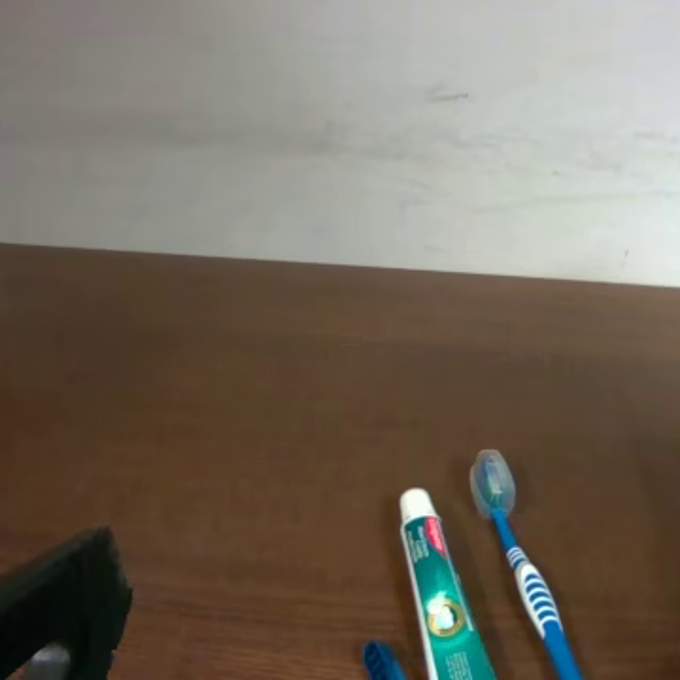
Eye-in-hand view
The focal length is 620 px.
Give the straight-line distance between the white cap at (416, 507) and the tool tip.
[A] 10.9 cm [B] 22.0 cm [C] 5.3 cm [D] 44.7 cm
[B]
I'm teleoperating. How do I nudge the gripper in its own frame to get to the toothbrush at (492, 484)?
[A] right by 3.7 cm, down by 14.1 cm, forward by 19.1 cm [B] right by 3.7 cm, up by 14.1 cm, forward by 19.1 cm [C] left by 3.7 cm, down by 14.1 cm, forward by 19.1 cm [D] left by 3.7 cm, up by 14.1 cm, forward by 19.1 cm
[A]
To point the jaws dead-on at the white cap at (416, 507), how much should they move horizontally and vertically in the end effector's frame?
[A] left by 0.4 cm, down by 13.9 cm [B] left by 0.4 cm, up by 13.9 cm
[A]
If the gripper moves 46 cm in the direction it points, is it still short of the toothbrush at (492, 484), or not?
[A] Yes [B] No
[B]
